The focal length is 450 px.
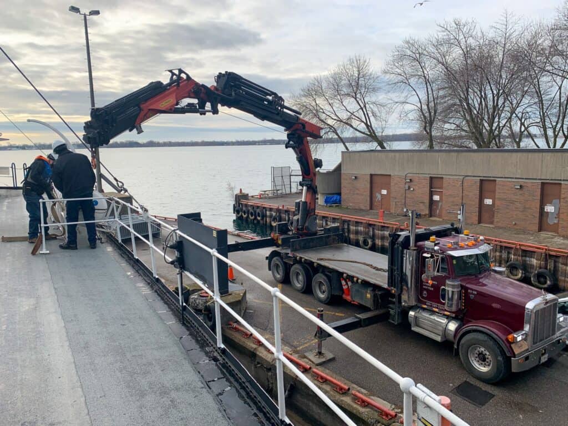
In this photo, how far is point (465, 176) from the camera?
1052 inches

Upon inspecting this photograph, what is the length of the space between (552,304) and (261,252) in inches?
550

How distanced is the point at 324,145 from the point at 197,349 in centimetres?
4569

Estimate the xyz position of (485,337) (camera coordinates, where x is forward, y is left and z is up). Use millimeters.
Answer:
(8734, -3884, -2405)

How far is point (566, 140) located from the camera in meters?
33.2

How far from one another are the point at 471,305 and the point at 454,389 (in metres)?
1.68

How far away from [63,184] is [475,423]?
9.16m

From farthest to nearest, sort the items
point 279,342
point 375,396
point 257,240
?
1. point 257,240
2. point 375,396
3. point 279,342

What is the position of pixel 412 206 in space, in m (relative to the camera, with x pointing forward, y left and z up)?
(30.39, -8.67, 0.43)

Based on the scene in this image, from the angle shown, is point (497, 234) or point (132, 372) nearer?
point (132, 372)

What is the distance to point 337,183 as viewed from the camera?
37594mm

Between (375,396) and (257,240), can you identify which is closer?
(375,396)

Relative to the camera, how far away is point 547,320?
8805 mm

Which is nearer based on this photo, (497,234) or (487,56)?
(497,234)

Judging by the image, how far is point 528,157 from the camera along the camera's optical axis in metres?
23.5

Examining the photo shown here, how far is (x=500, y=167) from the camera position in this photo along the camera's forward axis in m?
24.8

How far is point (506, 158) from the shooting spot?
24.5m

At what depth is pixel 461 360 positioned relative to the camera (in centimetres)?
921

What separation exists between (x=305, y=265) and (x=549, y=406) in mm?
7744

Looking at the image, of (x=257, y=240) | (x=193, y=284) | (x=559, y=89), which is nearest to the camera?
(x=193, y=284)

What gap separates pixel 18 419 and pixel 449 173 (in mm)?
27062

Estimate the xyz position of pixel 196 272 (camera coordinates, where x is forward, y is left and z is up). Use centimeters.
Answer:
(699, 135, -92)

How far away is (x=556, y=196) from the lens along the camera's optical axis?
894 inches
